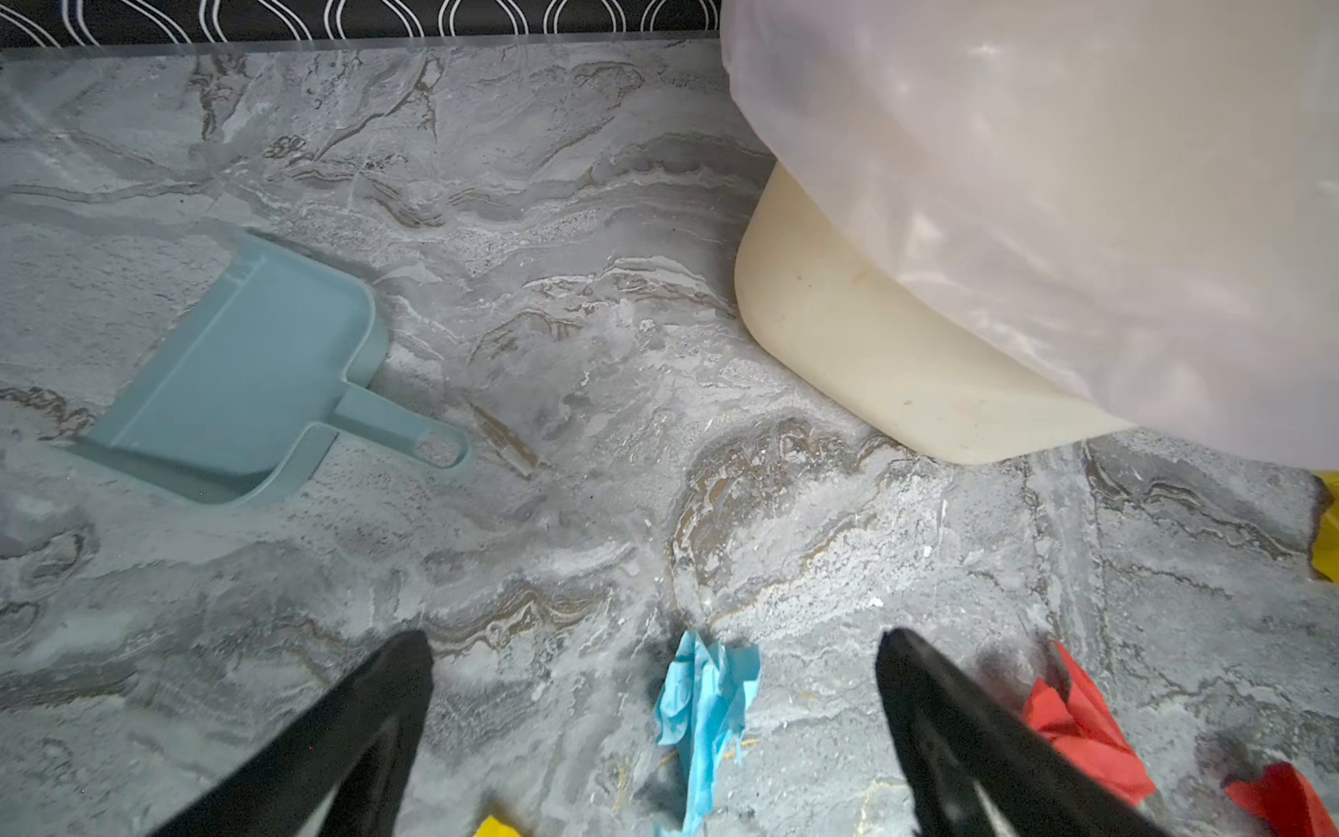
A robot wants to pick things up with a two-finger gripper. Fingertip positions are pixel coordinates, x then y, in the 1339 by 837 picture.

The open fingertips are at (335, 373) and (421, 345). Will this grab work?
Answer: Yes

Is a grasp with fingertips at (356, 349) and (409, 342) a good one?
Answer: Yes

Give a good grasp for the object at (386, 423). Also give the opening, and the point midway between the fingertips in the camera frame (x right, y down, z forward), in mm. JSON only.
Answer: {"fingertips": [[346, 347], [409, 382]], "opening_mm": 39, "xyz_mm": [-150, -15, 250]}

